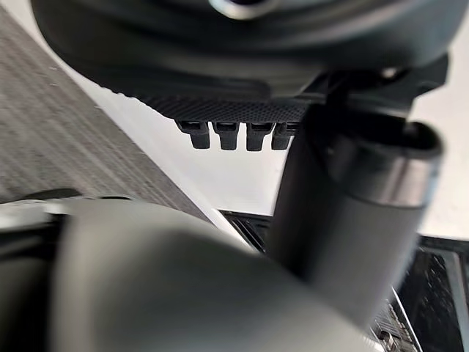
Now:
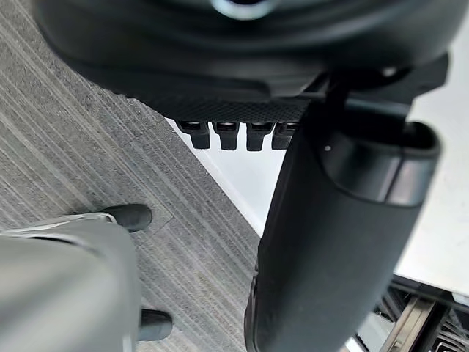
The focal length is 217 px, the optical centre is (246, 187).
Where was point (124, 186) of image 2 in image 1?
[45, 170]
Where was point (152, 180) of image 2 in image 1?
[79, 162]
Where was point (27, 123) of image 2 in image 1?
out of view
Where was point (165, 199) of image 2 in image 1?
[96, 182]
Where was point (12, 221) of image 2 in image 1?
out of view
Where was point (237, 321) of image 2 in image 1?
hidden
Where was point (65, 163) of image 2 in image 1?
out of view
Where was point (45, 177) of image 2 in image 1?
out of view
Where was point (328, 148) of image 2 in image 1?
on the gripper
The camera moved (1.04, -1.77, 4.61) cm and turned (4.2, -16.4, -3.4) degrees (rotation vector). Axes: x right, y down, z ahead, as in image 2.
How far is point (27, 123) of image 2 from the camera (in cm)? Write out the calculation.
Same point in image 1: out of view, so can't triangulate
Estimated depth ≈ 46.7 cm
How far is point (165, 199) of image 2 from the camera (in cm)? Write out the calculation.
Same point in image 1: (96, 182)
Lens distortion: small
With the camera's turn undone = (96, 182) rotated by (-4.2, 16.4, 3.4) degrees = (174, 192)
Disparity in x = 174 − 165 = 9 px, too small to triangulate
Estimated depth ≈ 59.0 cm
